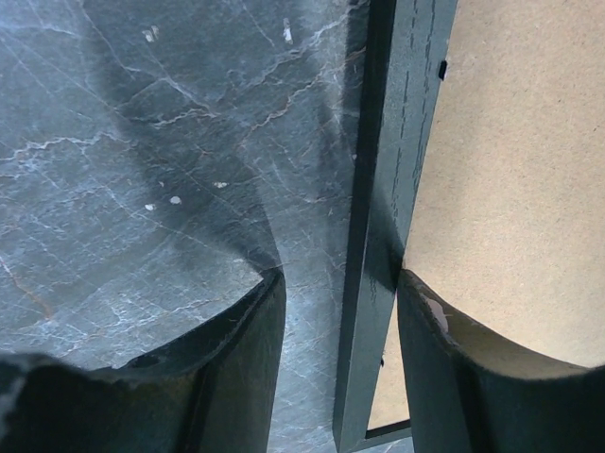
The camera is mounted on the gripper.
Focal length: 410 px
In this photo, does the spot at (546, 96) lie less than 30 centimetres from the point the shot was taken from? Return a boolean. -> True
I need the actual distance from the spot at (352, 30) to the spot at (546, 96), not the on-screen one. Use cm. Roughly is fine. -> Roughly 7 centimetres in a straight line.
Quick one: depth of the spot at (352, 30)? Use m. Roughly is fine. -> The camera is 0.10 metres from the spot at (352, 30).
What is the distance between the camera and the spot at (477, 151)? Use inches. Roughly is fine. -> I'd say 5 inches.
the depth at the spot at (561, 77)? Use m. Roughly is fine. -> Around 0.12 metres.
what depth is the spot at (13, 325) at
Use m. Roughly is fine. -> 0.14 metres from the camera.
